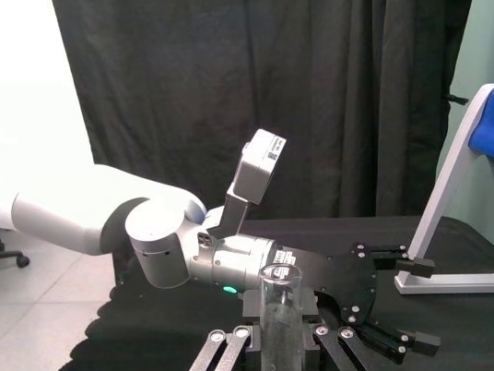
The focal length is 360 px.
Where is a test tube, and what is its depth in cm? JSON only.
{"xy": [281, 314], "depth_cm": 14.2}
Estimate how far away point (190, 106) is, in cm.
123.3
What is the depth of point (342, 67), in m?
1.01
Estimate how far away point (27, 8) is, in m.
1.83
